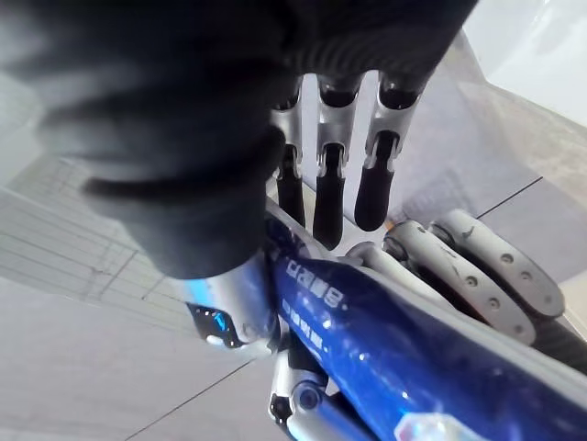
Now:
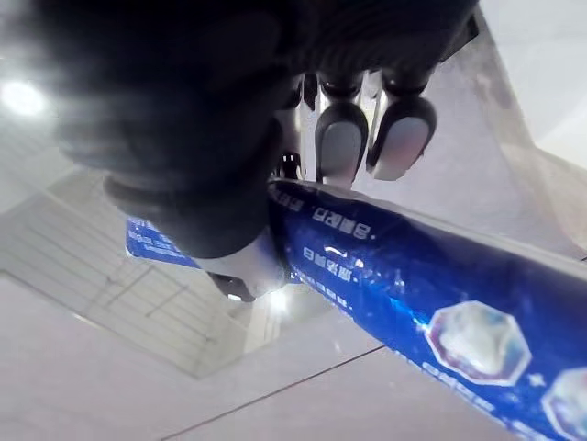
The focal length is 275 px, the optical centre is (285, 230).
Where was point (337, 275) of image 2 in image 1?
moved
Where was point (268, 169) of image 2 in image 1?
on the gripper
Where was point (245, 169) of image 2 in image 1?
on the gripper
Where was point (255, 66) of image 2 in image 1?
on the gripper
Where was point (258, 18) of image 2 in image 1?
on the gripper
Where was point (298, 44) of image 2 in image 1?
on the gripper
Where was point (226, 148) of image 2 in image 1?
on the gripper
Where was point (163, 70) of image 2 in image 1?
on the gripper
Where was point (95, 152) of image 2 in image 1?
on the gripper
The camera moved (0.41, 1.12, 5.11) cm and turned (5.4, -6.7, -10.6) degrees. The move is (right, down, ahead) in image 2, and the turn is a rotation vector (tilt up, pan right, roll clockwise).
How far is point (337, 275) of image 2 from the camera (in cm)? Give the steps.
Same point in image 1: it moved, so can't triangulate
Estimated depth ≈ 8.0 cm
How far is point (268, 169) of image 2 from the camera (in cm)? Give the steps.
Same point in image 1: it moves with the camera, so can't triangulate
Estimated depth ≈ 7.1 cm
